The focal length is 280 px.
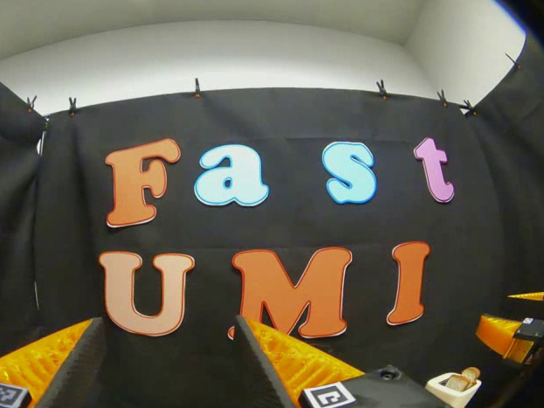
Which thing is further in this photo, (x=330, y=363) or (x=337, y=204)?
(x=337, y=204)

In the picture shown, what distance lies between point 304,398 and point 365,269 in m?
0.808

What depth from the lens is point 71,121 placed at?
0.859 metres

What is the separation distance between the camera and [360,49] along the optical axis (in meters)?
1.690

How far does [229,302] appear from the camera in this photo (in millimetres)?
731

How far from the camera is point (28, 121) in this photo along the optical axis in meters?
0.707

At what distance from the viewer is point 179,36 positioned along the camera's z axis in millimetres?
1229

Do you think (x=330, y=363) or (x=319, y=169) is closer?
(x=330, y=363)

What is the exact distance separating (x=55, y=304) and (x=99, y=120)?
80.6 cm

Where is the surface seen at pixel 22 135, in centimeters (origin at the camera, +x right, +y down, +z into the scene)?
(-86.0, -29.9, 67.2)

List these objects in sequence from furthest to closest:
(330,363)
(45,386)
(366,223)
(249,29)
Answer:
(249,29) > (366,223) > (330,363) > (45,386)

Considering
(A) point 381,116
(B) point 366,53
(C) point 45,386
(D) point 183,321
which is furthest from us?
(B) point 366,53

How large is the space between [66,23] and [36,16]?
22.9cm

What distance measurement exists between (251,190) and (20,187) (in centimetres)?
77.8

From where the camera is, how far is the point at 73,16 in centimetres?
103.4

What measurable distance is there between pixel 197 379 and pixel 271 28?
2058 mm

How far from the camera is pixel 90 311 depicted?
0.662 meters

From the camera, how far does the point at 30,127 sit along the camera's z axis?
72.7cm

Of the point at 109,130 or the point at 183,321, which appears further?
the point at 109,130

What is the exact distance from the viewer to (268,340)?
130mm

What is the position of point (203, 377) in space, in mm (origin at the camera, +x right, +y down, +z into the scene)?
(-148, 575, 655)

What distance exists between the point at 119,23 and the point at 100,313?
1871 millimetres

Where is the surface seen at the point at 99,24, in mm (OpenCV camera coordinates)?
(-948, -1347, 1188)
